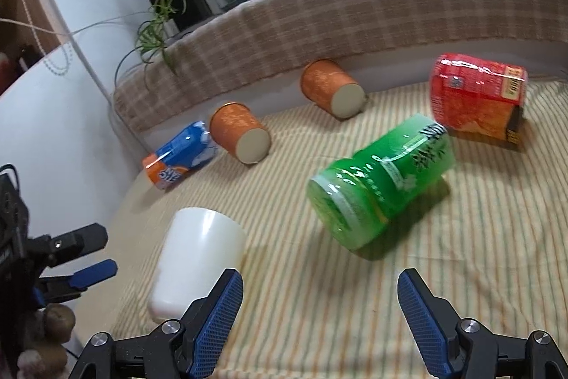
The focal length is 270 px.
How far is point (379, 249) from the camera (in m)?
0.21
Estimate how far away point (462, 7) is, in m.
0.25
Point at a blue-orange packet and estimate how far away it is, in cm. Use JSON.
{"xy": [179, 160], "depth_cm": 37.7}
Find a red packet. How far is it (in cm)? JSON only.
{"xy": [478, 99], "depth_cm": 20.0}
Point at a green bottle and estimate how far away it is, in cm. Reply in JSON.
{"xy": [378, 185], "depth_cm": 18.0}
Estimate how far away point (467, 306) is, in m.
0.15
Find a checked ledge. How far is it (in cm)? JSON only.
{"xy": [369, 3], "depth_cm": 28.2}
